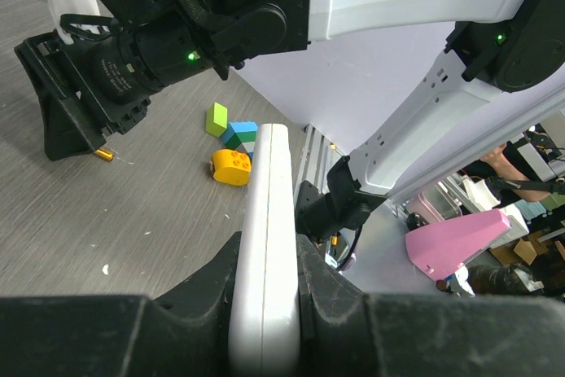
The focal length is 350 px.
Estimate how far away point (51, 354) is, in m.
0.031
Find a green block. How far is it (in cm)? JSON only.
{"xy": [216, 113], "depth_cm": 56.5}
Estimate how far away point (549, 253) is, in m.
3.723
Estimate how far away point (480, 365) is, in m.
0.030
